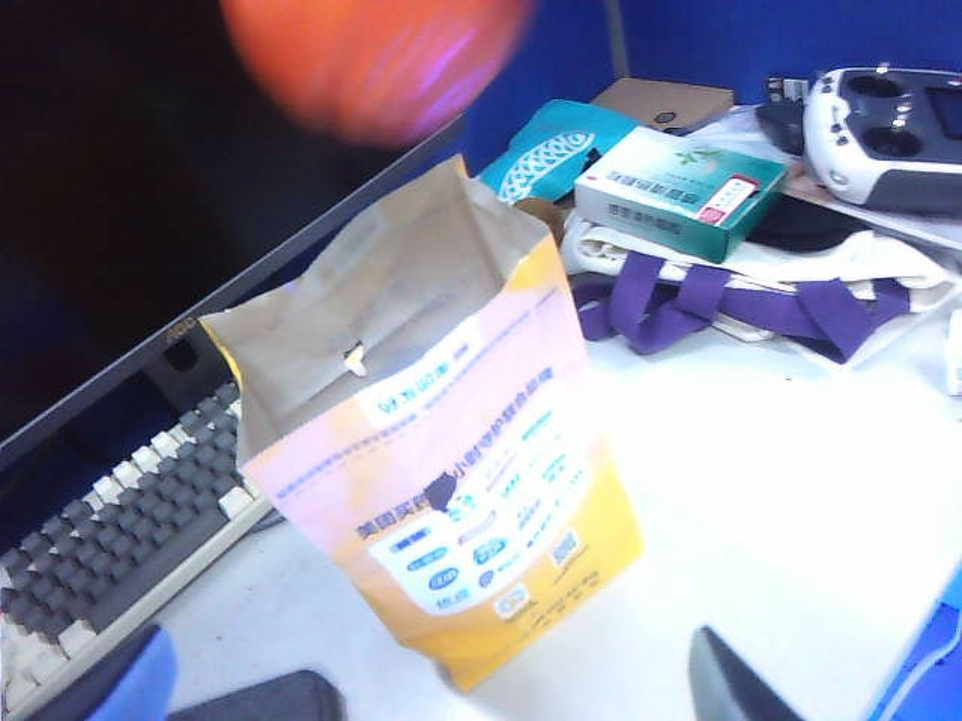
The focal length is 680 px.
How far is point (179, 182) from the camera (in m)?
0.472
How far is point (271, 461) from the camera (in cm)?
24.2
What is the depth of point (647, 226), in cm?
59.0
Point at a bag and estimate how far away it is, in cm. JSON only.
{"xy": [418, 431], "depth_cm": 26.9}
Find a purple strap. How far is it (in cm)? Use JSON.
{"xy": [653, 311], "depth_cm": 58.4}
